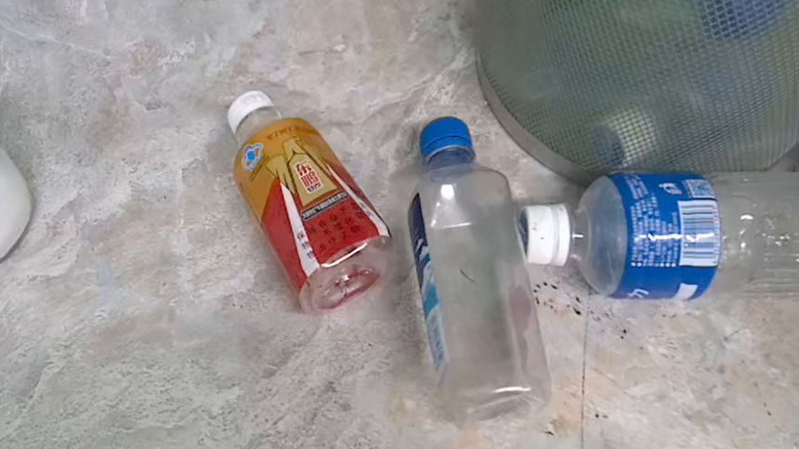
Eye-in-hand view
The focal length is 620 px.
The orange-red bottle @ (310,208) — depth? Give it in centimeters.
32.3
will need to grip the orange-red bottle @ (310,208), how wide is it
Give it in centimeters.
5.4
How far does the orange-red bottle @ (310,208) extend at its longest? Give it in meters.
0.135
